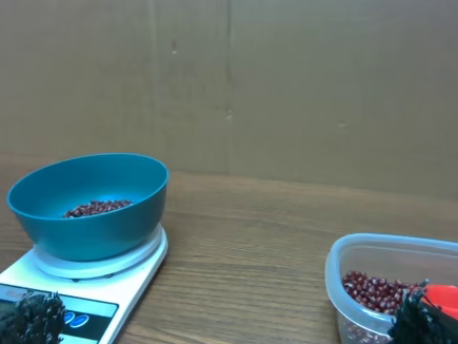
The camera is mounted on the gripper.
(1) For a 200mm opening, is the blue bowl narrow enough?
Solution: Yes
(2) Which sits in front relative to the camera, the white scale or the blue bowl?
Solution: The white scale
